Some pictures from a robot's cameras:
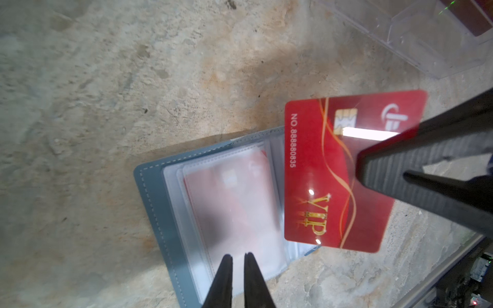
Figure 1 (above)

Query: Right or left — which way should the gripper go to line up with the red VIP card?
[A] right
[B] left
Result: A
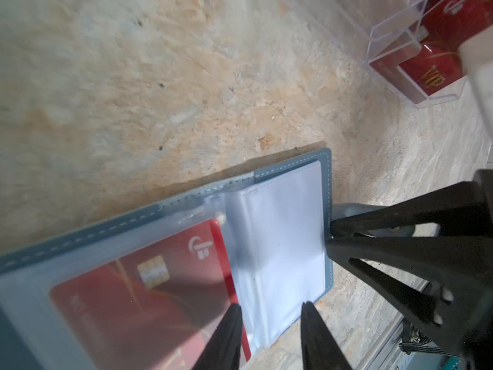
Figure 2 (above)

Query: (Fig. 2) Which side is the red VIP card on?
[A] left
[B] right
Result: A
